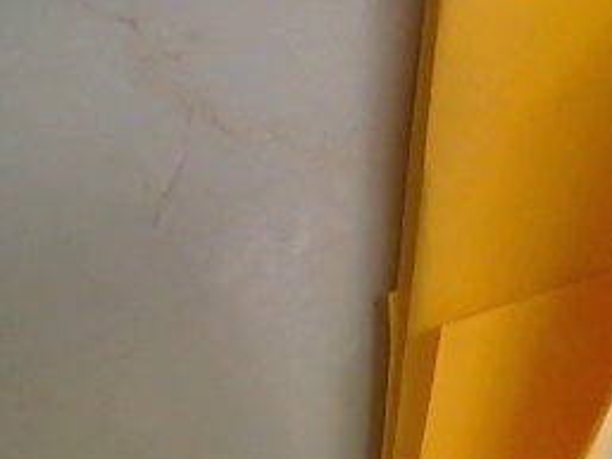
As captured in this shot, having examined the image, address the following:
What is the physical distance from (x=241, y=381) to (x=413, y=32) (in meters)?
0.039

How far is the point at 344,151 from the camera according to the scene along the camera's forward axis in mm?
94

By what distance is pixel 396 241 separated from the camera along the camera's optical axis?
101mm

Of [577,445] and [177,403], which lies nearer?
[177,403]

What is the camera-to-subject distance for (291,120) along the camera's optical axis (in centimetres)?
9.0

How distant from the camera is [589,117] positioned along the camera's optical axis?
110 mm

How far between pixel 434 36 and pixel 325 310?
30 mm

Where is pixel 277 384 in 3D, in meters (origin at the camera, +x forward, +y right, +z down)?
(0.098, -0.003, 0.016)

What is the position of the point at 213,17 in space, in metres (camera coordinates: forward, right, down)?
(0.083, -0.008, -0.019)

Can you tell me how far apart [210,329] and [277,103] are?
0.023 meters

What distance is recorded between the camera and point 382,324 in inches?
4.07

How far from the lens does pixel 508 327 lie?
11.2 centimetres

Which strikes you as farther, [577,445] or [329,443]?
[577,445]

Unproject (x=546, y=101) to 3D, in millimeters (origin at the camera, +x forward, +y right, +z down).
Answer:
(105, 27, -15)

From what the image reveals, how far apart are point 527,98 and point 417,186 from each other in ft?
0.055

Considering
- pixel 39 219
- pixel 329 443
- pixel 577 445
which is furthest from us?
pixel 577 445

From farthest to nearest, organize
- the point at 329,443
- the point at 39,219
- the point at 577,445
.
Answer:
the point at 577,445 → the point at 329,443 → the point at 39,219

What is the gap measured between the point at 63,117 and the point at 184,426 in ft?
0.110

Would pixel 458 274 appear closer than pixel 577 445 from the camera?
Yes

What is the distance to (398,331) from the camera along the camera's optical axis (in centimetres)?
10.4

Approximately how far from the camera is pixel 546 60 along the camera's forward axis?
10.4 cm

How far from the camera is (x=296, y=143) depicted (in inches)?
3.58
